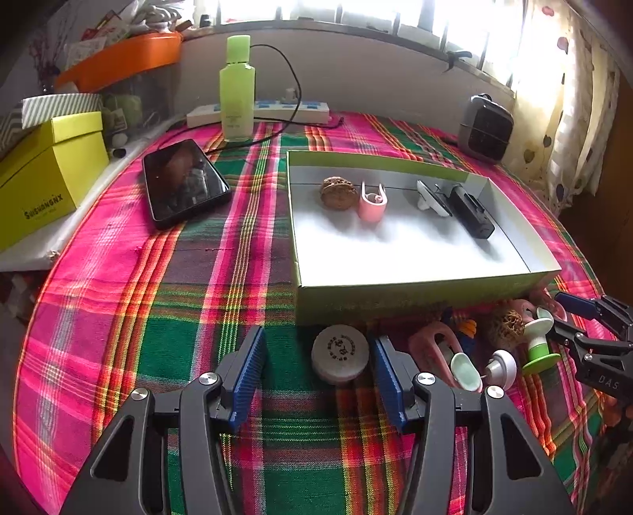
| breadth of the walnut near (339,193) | 3.2 cm |
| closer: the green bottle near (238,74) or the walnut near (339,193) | the walnut |
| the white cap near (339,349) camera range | 10.8 cm |
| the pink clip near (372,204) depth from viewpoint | 18.2 cm |
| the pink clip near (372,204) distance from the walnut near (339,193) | 2.7 cm |
